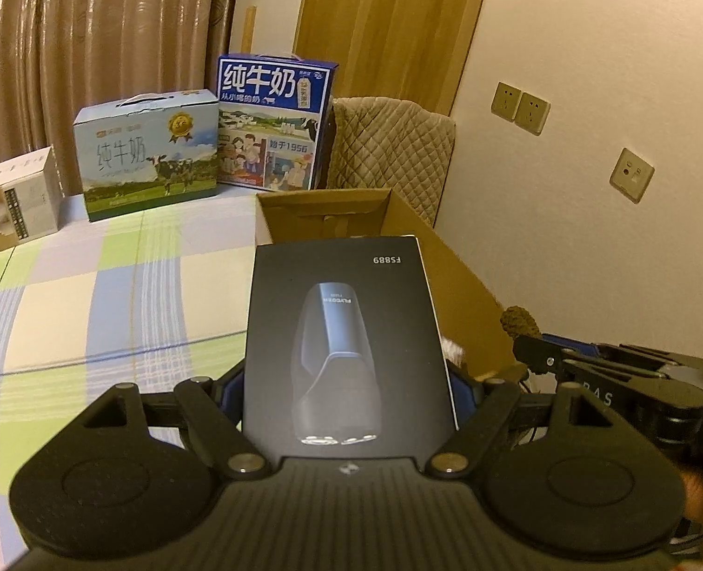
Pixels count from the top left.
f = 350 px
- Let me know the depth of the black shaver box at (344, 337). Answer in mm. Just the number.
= 131
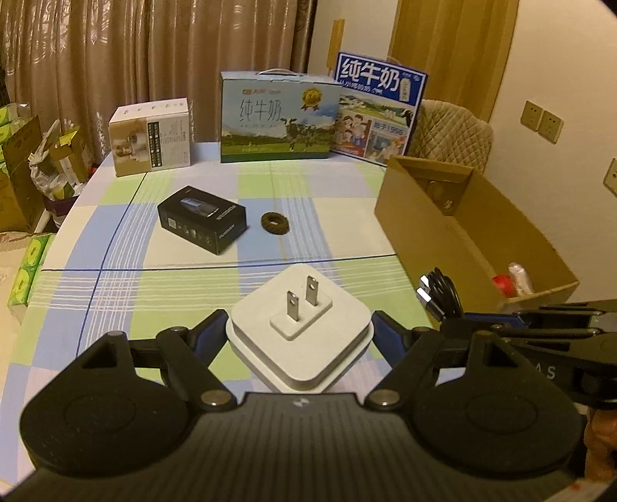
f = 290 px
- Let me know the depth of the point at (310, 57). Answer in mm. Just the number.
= 1241
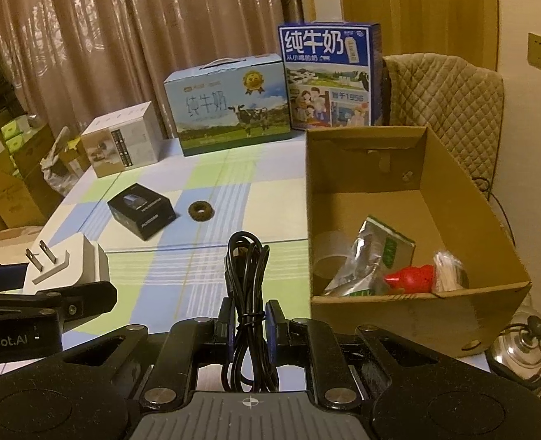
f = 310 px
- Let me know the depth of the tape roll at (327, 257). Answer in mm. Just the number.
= 393
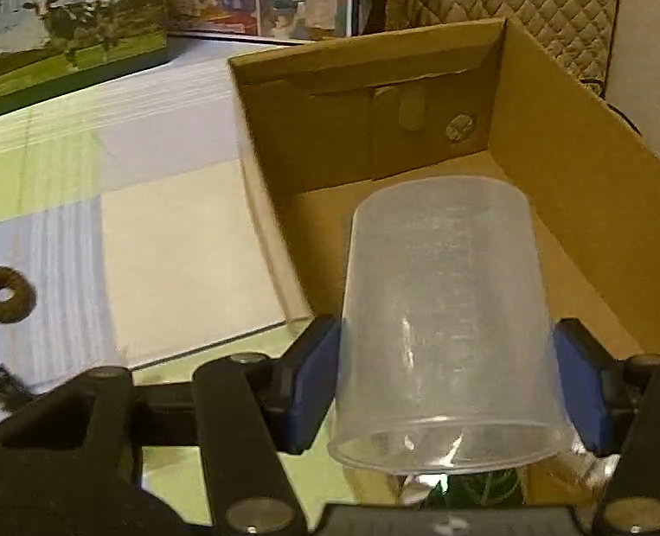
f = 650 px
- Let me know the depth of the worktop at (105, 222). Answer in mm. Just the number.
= 489
